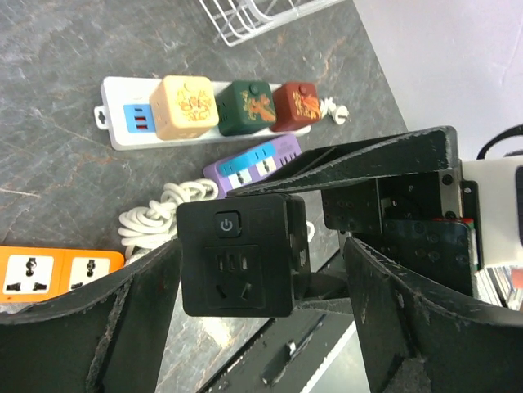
Question: Which way, leftward or rightward in the camera's view, must the purple strip @ column 253, row 160 be slid to knock into the white power strip @ column 122, row 123?
Answer: leftward

Question: With a horizontal ruler's zero at the left edge of the photo, which has the smaller reading, the white power strip @ column 122, row 123 or the purple strip @ column 253, row 160?
Answer: the white power strip

